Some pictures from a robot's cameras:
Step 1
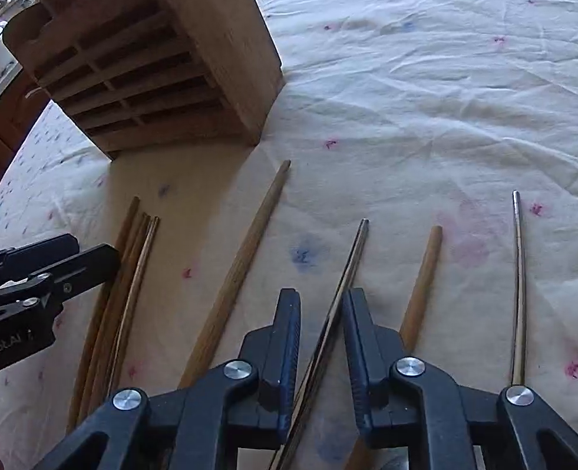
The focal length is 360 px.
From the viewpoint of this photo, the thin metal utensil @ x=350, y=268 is 13.7 cm away.
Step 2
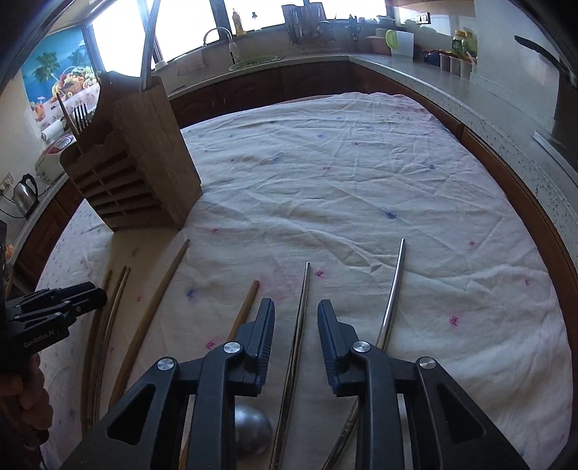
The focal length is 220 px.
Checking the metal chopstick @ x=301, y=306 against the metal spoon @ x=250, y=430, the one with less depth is the metal spoon.
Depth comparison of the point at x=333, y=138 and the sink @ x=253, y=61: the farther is the sink @ x=253, y=61.
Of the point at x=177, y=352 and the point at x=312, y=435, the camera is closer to the point at x=312, y=435.
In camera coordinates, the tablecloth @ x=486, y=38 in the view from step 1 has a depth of 17.1 cm.
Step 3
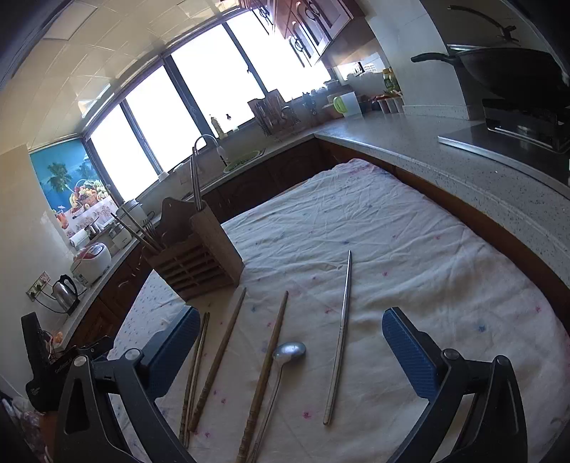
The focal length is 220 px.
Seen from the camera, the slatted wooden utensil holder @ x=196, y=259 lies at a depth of 34.2 cm.
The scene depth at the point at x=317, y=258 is 32.7 cm.
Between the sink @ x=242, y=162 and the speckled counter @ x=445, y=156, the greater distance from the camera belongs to the sink.
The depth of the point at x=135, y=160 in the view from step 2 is 13.5 cm.
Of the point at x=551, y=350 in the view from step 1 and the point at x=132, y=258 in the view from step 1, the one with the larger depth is the point at x=132, y=258 in the view from step 1.
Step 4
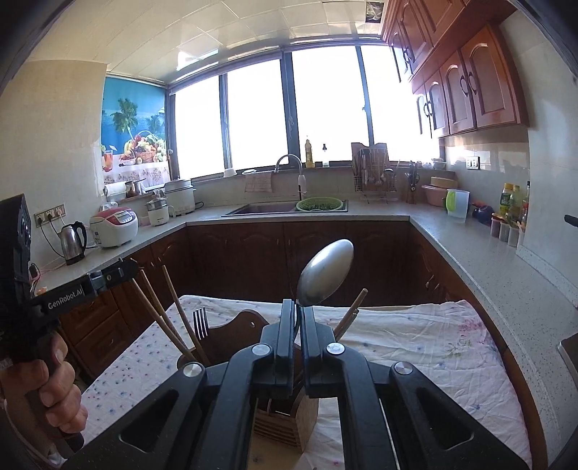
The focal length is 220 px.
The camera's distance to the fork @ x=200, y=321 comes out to 25.3 cm.
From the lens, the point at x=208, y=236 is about 142.4 cm away.
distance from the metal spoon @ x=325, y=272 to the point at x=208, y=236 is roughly 144.5 cm
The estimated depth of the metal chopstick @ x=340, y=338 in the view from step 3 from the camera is 20.1 cm.
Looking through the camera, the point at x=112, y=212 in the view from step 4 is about 95.8 cm away.
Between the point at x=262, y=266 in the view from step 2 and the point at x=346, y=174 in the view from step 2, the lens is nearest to the point at x=262, y=266 in the view from step 2.
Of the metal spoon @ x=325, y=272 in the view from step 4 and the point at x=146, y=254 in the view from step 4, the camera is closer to the metal spoon @ x=325, y=272 in the view from step 4.
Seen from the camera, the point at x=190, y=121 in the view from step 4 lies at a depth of 190.3 cm.
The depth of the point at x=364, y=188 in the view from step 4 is 143.2 cm.
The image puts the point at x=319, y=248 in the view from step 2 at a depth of 15.8 cm.
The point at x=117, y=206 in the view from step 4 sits 128.7 cm from the camera.
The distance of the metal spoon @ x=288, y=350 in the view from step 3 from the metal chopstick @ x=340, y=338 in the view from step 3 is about 5.6 cm.
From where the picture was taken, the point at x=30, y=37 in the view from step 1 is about 16.8 cm away.
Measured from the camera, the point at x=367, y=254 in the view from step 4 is 122.1 cm away.
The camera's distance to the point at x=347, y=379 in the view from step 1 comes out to 11.7 cm.
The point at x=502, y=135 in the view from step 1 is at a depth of 13.7 cm.
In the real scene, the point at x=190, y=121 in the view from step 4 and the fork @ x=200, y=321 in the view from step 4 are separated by 240.1 cm, point to point.
